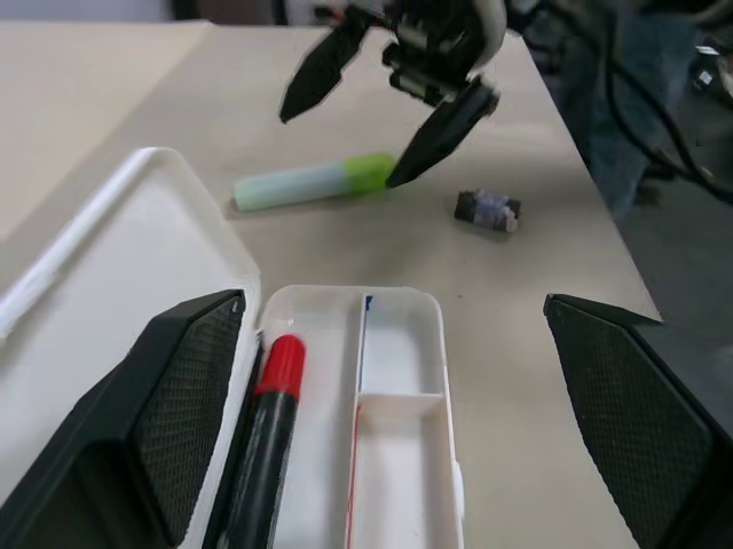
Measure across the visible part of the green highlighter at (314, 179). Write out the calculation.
True size ~ 2.2 cm
Edges: (312, 166), (318, 198)
Apparent size = sqrt((318 - 312)**2 + (198 - 166)**2) = 33 px
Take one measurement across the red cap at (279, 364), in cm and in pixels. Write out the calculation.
True size ~ 1.5 cm
Edges: (267, 363), (302, 368)
Apparent size = sqrt((302 - 267)**2 + (368 - 363)**2) = 35 px
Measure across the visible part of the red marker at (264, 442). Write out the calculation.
True size ~ 1.7 cm
Edges: (244, 438), (288, 448)
Apparent size = sqrt((288 - 244)**2 + (448 - 438)**2) = 45 px
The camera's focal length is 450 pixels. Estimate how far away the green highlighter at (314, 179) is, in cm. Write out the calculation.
Depth = focal length * true size / apparent size = 450 * 2.2 / 33 = 30.0 cm
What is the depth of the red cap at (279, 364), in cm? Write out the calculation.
Depth = focal length * true size / apparent size = 450 * 1.5 / 35 = 19.3 cm
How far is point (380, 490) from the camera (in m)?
0.17
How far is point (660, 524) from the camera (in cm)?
6.4
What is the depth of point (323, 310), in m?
0.23
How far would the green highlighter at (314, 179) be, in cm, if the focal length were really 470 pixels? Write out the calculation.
Depth = focal length * true size / apparent size = 470 * 2.2 / 33 = 31.3 cm
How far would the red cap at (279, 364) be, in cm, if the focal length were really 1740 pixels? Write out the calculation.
Depth = focal length * true size / apparent size = 1740 * 1.5 / 35 = 74.6 cm
